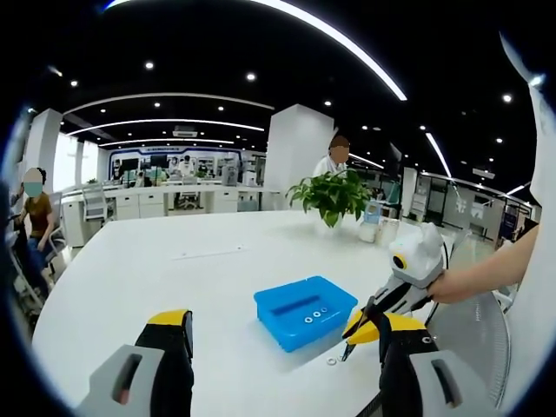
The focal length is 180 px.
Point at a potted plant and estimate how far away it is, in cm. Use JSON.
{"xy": [339, 195], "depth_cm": 75.8}
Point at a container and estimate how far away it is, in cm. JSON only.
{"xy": [300, 312], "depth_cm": 34.5}
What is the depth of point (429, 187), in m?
4.432
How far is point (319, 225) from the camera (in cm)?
106.1
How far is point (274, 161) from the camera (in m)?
3.435
